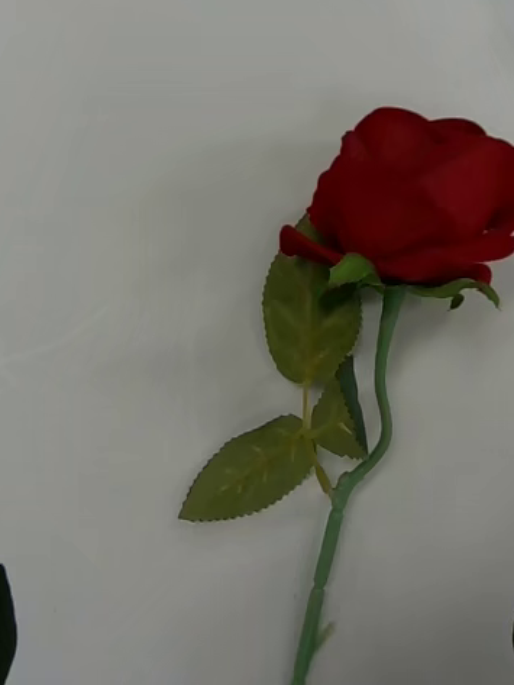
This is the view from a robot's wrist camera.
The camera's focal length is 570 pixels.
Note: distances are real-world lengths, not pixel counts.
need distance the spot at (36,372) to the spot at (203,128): About 5.1 inches.
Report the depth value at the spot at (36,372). Roughly 9.1 inches.
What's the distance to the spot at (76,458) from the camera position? That's 9.0 inches.
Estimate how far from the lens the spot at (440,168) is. I'd say 7.3 inches.
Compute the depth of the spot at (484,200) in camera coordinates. The depth is 7.4 inches.
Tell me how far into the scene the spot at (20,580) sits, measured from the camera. The camera is 8.7 inches from the spot at (20,580).
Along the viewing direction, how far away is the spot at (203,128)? Roughly 9.9 inches from the viewpoint.
